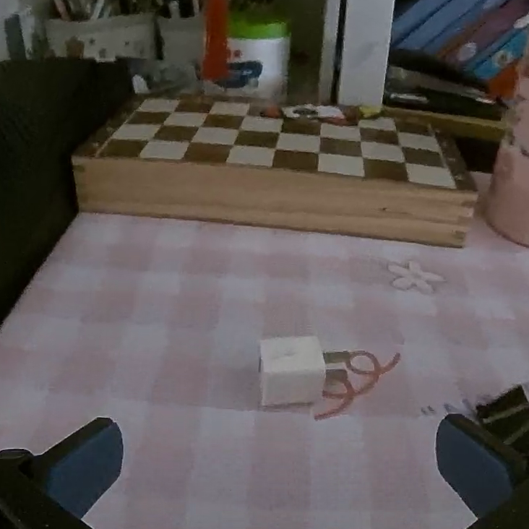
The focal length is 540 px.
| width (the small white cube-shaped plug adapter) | 3.0 cm |
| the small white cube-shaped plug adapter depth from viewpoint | 24.4 cm |
